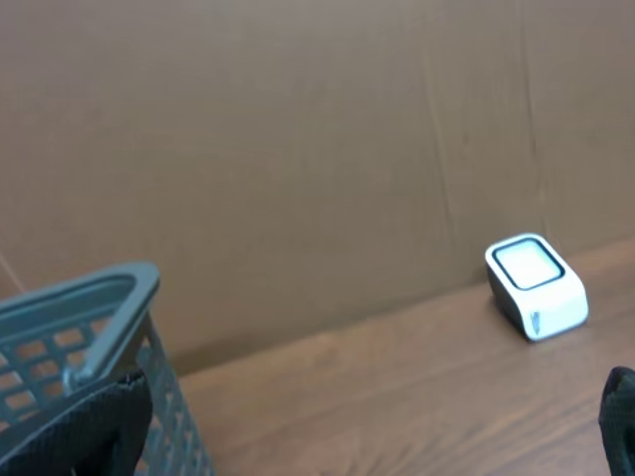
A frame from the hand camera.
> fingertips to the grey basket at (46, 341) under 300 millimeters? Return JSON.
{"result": false}
